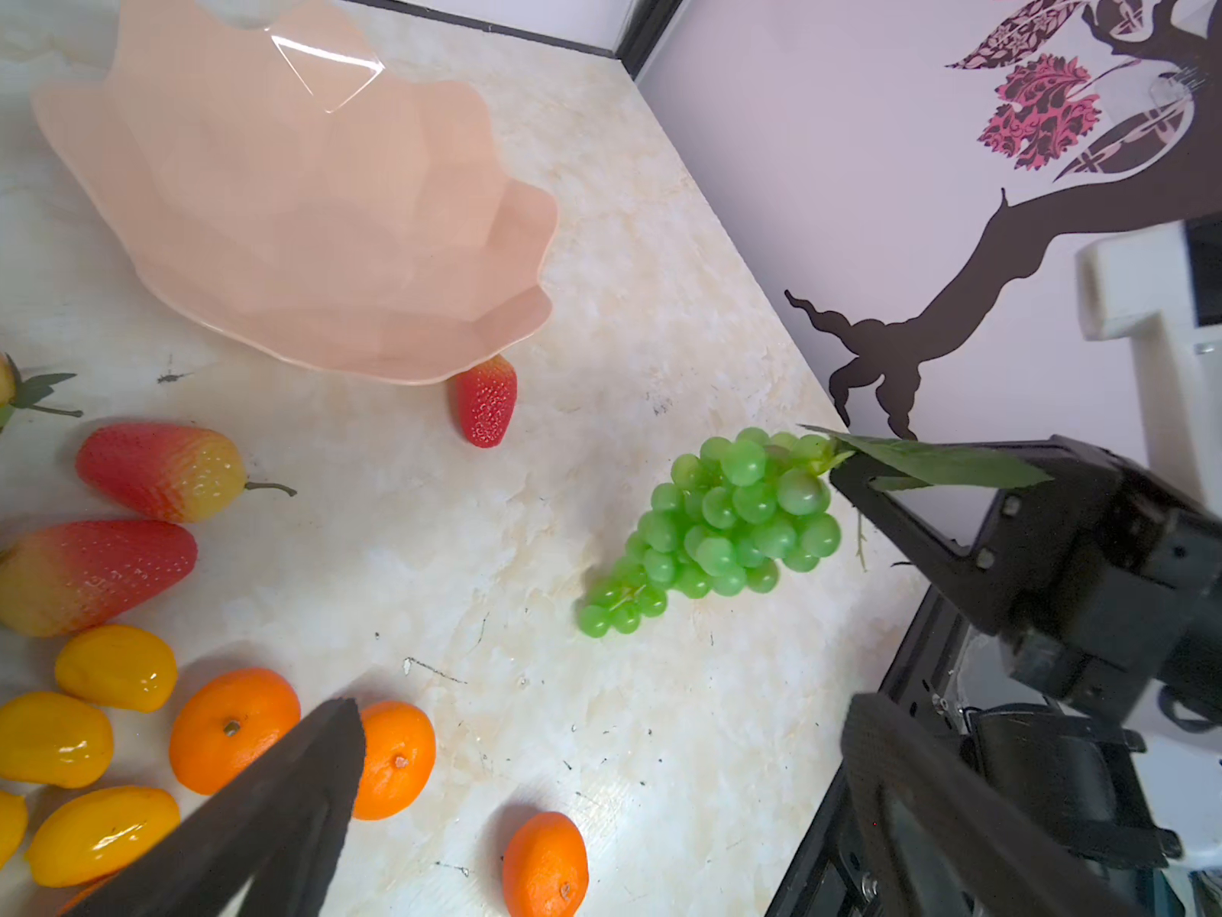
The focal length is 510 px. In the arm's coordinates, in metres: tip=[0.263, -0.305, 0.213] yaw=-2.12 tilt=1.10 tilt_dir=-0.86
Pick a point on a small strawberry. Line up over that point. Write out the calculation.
Small strawberry: at (171, 469)
Where the gripper would land: (393, 755)
Gap right in the image: about -0.111 m
Gap up in the image: about 0.095 m
Image right, in the arm's axes = (cos(yaw), sin(yaw)) = (cos(-2.12), sin(-2.12)) = (-0.522, -0.853)
Image up, in the arm's axes = (-sin(yaw), cos(yaw)) = (0.853, -0.522)
Move = gap right * image right + gap up * image up = -0.111 * (-0.522, -0.853) + 0.095 * (0.853, -0.522) = (0.139, 0.045) m
New position = tip + move = (0.263, -0.305) + (0.139, 0.045) = (0.402, -0.260) m
Length of the move = sqrt(0.139^2 + 0.045^2) = 0.146 m
Lined up to begin with (within 0.02 m)? 0.146 >= 0.02, so no
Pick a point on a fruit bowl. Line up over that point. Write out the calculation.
Fruit bowl: at (303, 192)
Where the gripper would land: (393, 755)
Gap right in the image: about -0.112 m
Gap up in the image: about 0.295 m
Image right, in the arm's axes = (cos(yaw), sin(yaw)) = (cos(-2.12), sin(-2.12)) = (-0.522, -0.853)
Image up, in the arm's axes = (-sin(yaw), cos(yaw)) = (0.853, -0.522)
Move = gap right * image right + gap up * image up = -0.112 * (-0.522, -0.853) + 0.295 * (0.853, -0.522) = (0.310, -0.058) m
New position = tip + move = (0.263, -0.305) + (0.310, -0.058) = (0.573, -0.363) m
Length of the move = sqrt(0.310^2 + (-0.058)^2) = 0.315 m
Lined up to begin with (within 0.02 m)? 0.315 >= 0.02, so no
